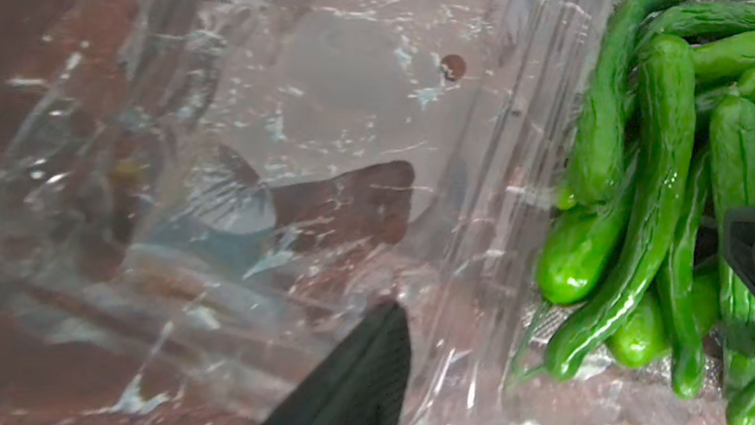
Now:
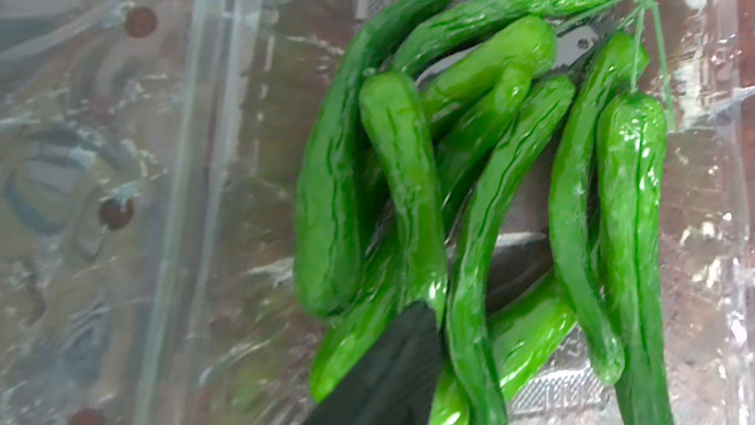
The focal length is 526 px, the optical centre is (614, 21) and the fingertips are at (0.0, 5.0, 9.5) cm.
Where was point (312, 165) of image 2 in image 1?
[600, 81]
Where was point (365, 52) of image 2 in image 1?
[636, 14]
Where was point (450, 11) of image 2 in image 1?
[698, 8]
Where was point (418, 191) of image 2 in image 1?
[684, 137]
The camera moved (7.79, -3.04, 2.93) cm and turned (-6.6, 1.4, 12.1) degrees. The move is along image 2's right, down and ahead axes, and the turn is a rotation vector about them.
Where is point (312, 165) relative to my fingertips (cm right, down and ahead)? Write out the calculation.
In image 1: (600, 81)
Lens distortion: small
With the camera's turn undone = (600, 81) rotated by (6.6, -1.4, -12.1) degrees = (594, 24)
Disparity in x = 594 - 312 = 282 px
Pixels from centre = 594 - 614 = -20 px
Depth = (focal length * move right - pixels from centre * move ahead) / disparity = (526 * 7.79 - (-20) * 2.93) / 282 = (4097.54 - (-58.6)) / 282 = 4156.14 / 282 = 14.7 cm
Right of the camera ≈ -8.4 cm
Down from the camera ≈ 3.8 cm
Offset = (right, down, depth) - fingertips = (-8.4, 3.8, 14.7) - (0.0, 5.0, 9.5) = (-8.4, -1.2, 5.2) cm
Between the fingers? no
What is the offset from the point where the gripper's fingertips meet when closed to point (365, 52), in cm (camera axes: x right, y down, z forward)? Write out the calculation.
In image 1: (636, 14)
Lens distortion: small
With the camera's turn undone = (636, 14) rotated by (6.6, -1.4, -12.1) degrees = (615, -50)
Disparity in x = 615 - 365 = 250 px
Pixels from centre = 615 - 614 = 1 px
Depth = (focal length * move right - pixels from centre * move ahead) / disparity = (526 * 7.79 - 1 * 2.93) / 250 = (4097.54 - 2.93) / 250 = 4094.61 / 250 = 16.4 cm
Right of the camera = (x - centre x) * depth / focal length = (365 - 614) * 16.4 / 526 = -7.8 cm
Down from the camera = (y - centre y) * depth / focal length = (52 - 21) * 16.4 / 526 = 1.0 cm
Offset = (right, down, depth) - fingertips = (-7.8, 1.0, 16.4) - (0.0, 5.0, 9.5) = (-7.8, -4.0, 6.9) cm
Between the fingers? no
